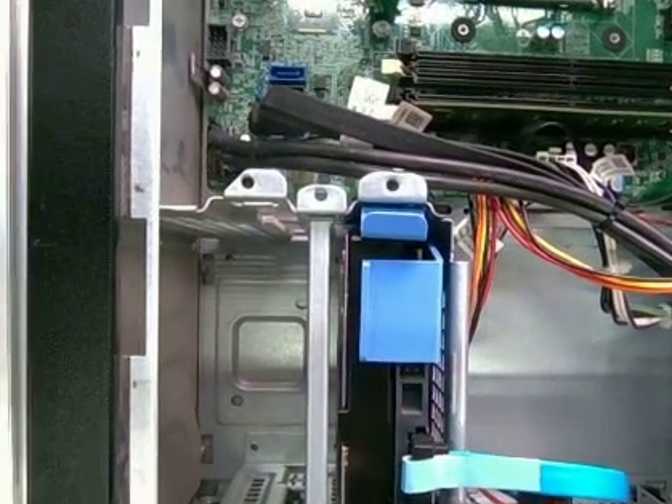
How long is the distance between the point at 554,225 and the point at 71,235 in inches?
9.46

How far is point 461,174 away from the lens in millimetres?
234

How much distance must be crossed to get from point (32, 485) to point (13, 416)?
0.201 m

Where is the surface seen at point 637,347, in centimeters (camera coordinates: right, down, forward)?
(15.7, 5.0, 31.5)

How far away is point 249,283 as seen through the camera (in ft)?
1.034

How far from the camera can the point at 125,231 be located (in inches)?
5.92

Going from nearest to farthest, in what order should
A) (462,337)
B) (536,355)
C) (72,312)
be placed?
(72,312) → (462,337) → (536,355)

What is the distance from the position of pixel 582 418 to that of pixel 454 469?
7.58 inches

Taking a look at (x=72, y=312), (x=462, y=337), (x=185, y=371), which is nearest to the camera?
(x=72, y=312)

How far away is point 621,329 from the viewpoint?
1.037 ft

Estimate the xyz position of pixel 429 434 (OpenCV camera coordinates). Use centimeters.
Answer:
(2.5, 4.8, 16.4)

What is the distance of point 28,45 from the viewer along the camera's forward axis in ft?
0.481

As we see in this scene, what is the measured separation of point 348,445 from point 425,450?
2.0 centimetres

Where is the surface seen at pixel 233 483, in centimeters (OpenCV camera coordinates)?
(-4.6, 10.5, 28.7)

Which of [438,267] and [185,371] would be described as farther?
[185,371]

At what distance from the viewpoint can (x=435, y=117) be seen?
0.929 feet

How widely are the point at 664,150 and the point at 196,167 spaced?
0.225 metres

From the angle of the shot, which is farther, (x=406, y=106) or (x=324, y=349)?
(x=406, y=106)

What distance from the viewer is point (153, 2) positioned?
0.154 meters

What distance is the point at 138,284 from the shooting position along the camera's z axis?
15.3 cm

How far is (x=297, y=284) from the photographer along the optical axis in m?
0.314

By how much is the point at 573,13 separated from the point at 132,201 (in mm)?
245

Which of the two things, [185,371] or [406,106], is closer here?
[406,106]
